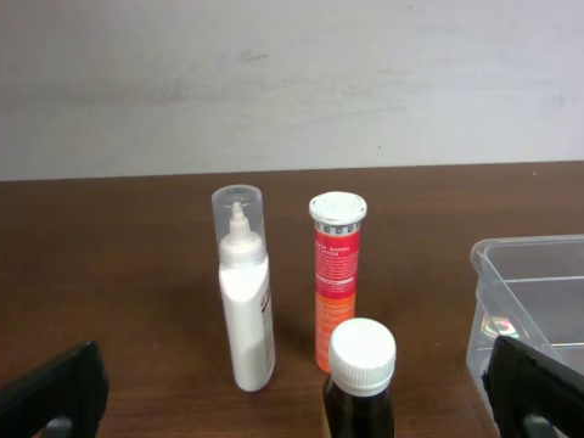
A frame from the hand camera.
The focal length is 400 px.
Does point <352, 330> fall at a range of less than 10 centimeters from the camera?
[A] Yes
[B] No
B
